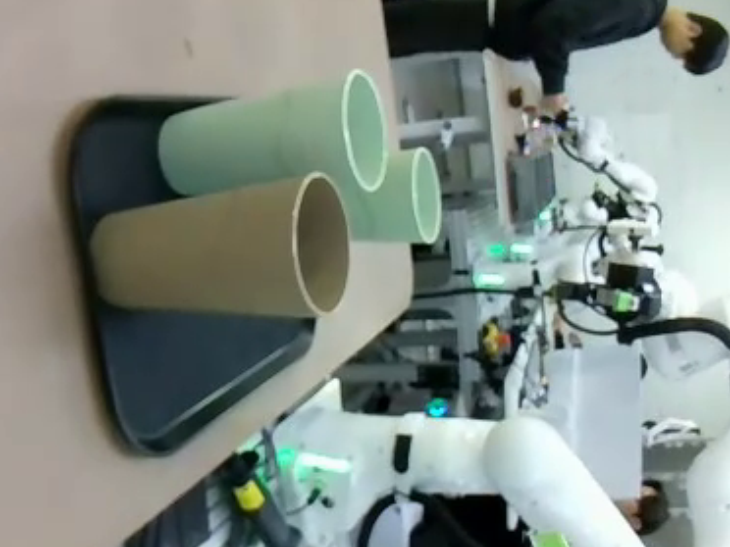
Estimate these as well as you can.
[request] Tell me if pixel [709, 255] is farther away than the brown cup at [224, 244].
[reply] Yep
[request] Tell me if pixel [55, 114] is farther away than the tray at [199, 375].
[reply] Nope
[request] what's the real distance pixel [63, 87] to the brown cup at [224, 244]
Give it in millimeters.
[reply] 163 mm
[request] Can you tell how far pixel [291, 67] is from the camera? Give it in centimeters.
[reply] 76.3 cm
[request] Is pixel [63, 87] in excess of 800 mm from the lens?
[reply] Nope
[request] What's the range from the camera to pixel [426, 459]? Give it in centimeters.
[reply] 97.6 cm
